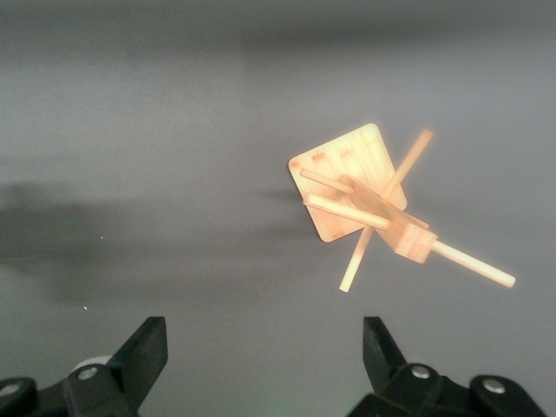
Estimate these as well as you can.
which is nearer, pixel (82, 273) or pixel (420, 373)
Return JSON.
{"answer": "pixel (420, 373)"}

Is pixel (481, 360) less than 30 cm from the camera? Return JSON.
{"answer": false}

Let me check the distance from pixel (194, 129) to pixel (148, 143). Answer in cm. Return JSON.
{"answer_cm": 8.5}

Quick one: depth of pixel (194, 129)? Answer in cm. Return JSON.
{"answer_cm": 57.7}

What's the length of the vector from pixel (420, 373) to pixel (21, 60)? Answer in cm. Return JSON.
{"answer_cm": 73.7}

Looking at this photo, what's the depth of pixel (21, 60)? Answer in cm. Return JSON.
{"answer_cm": 56.7}

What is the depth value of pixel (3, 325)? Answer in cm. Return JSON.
{"answer_cm": 66.5}

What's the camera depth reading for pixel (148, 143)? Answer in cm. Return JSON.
{"answer_cm": 58.6}

